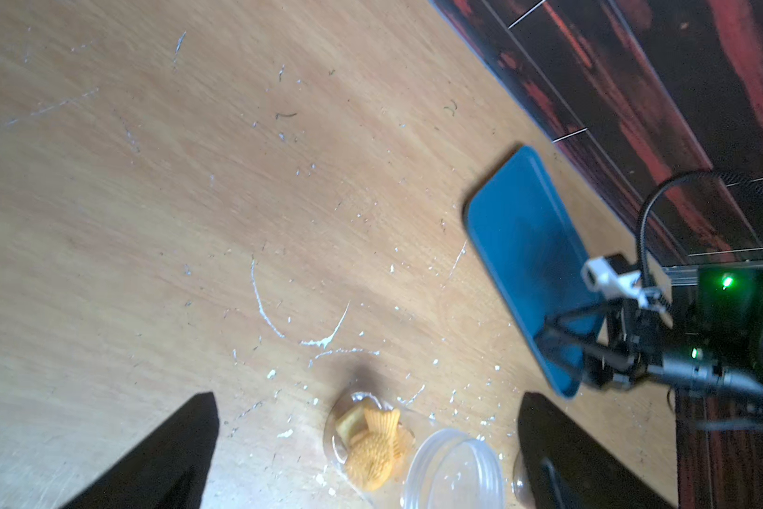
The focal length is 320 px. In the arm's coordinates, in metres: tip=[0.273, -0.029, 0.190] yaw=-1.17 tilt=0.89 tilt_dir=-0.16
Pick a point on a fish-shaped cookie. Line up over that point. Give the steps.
Fish-shaped cookie: at (371, 448)
Spot straight below the gripper: (233, 353)
Gap right in the picture ≈ 0.096 m
Gap up in the picture ≈ -0.065 m
Picture right, in the arm's axes = (cos(yaw), sin(yaw)) = (cos(-1.17), sin(-1.17)) = (0.390, -0.921)
Picture up, in the arm's axes = (-sin(yaw), cos(yaw)) = (0.921, 0.390)
Move = gap right * picture right + gap up * picture up = 0.096 * (0.390, -0.921) + (-0.065) * (0.921, 0.390) = (-0.022, -0.114) m
New position = tip + move = (0.273, -0.029) + (-0.022, -0.114) = (0.251, -0.143) m
Length of the move = sqrt((-0.022)^2 + (-0.114)^2) = 0.116 m
Lined up before moving (within 0.02 m)? 0.116 >= 0.02, so no
